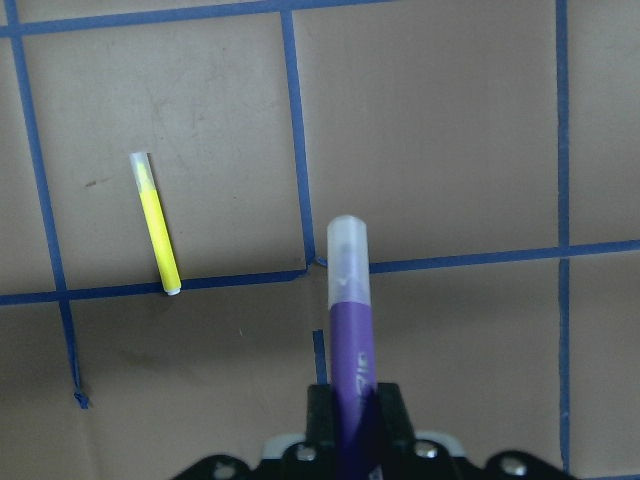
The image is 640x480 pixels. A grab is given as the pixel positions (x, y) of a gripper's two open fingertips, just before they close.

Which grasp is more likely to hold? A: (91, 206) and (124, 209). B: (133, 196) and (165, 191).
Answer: B

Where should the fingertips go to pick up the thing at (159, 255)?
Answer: [[139, 228], [177, 219]]

